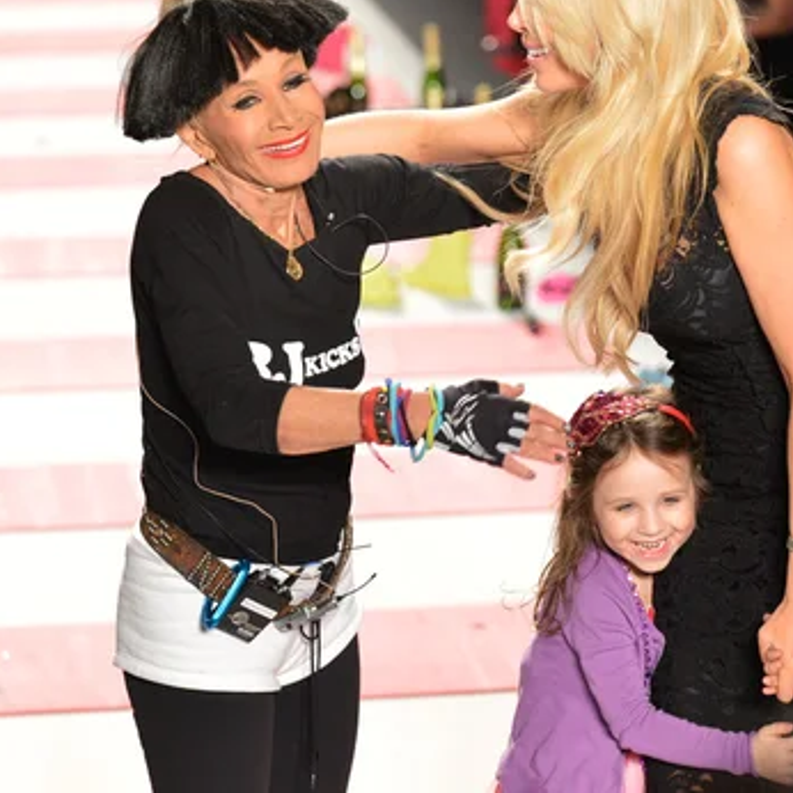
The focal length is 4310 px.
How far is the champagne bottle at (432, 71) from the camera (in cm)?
1245.7
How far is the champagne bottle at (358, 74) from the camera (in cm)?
1207.0
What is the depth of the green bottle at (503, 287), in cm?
564.5
